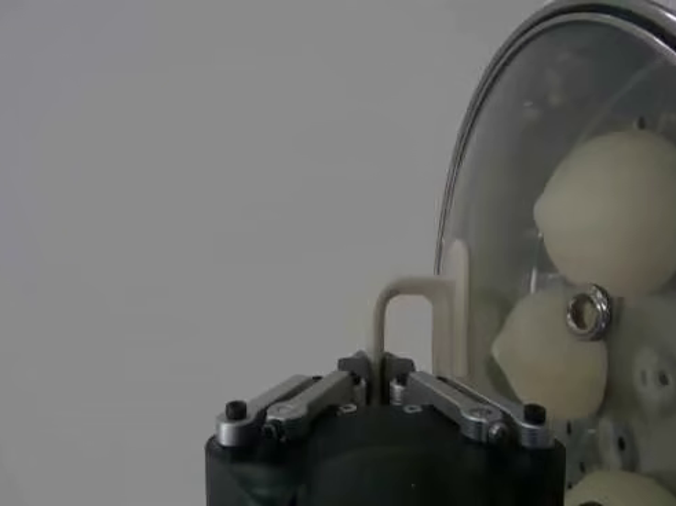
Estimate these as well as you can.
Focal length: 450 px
### If I'm looking through this camera, how far away is pixel (183, 43)?
A: 0.25 meters B: 0.52 meters
B

### Calculate the distance from pixel (349, 157) to pixel (87, 201).
A: 0.29 meters B: 0.18 meters
A

### What's the distance from my viewpoint to pixel (349, 157)?
A: 0.52 meters B: 2.31 meters C: 0.24 meters D: 1.09 meters
A

